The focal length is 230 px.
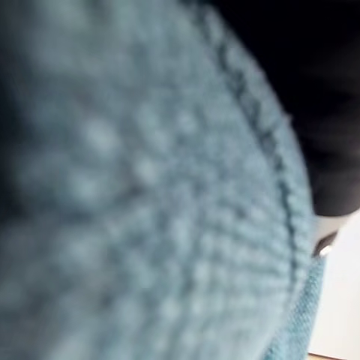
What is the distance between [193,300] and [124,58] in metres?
0.044

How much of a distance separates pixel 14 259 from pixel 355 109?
8.3 cm

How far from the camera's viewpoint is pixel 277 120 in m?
0.055

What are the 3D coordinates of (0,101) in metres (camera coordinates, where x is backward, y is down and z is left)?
(-0.029, -0.009, 0.020)

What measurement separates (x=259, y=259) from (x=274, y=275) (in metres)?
0.017

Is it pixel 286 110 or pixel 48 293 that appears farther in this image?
pixel 286 110

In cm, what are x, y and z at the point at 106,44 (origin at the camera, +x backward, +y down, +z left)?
(-3.4, -1.9, 1.0)

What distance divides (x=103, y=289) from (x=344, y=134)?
74mm

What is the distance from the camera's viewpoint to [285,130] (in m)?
0.057

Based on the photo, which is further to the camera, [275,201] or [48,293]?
[275,201]

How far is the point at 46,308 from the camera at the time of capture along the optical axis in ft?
0.113

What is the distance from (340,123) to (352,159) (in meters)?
0.013

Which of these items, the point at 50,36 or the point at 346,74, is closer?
the point at 50,36

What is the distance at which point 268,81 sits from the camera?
63mm

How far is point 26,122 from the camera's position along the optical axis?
3.0cm

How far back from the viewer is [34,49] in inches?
1.18

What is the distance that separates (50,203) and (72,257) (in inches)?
0.56

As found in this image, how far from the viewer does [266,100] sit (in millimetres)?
51

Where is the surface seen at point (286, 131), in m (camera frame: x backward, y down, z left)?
(-0.058, -0.013, -0.028)

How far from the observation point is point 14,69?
29mm

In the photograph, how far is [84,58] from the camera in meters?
0.032
